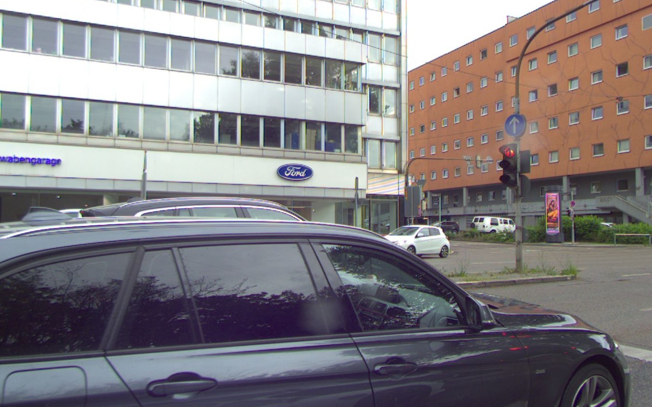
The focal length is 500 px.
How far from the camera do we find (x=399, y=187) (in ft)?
113

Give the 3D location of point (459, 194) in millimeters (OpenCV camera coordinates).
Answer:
(21034, -1345, 82172)

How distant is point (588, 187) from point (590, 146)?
5727mm

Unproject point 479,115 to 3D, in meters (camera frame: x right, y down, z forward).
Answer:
(21.83, -12.18, 74.25)

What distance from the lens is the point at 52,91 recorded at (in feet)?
71.7

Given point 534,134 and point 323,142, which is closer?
point 323,142

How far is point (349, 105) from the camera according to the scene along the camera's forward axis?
29.0m

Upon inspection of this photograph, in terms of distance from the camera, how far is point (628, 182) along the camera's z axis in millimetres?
58516

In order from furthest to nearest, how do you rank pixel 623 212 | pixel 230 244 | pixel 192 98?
pixel 623 212 > pixel 192 98 > pixel 230 244

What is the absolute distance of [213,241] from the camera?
2024 millimetres

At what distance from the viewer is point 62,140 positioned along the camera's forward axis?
21959mm

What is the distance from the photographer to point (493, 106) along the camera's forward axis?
7223 cm

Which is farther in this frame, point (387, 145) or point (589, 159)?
point (589, 159)

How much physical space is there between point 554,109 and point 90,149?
5668 centimetres

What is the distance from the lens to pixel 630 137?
181 feet

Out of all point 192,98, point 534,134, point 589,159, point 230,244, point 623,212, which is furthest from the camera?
point 534,134

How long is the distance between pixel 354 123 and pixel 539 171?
142 ft

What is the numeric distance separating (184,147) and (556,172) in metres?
53.9

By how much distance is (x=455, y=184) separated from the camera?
81342mm

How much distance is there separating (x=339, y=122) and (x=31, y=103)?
55.1 feet

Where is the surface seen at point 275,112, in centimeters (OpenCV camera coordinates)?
(-278, -469, 2677)

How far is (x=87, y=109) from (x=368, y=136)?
18374 mm

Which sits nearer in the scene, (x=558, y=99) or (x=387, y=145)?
(x=387, y=145)
